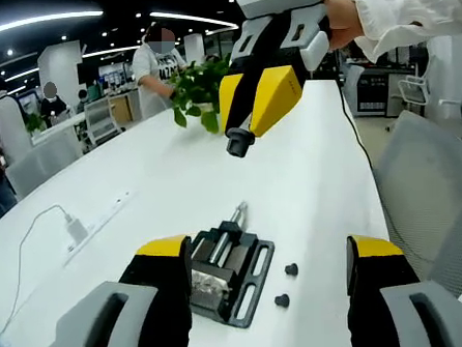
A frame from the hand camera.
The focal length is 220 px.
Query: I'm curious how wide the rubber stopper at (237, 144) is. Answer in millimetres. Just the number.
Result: 17
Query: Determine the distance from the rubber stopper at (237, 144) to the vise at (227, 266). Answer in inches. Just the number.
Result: 8.4
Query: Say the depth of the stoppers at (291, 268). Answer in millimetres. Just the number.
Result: 268
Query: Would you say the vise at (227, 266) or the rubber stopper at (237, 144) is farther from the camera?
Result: vise
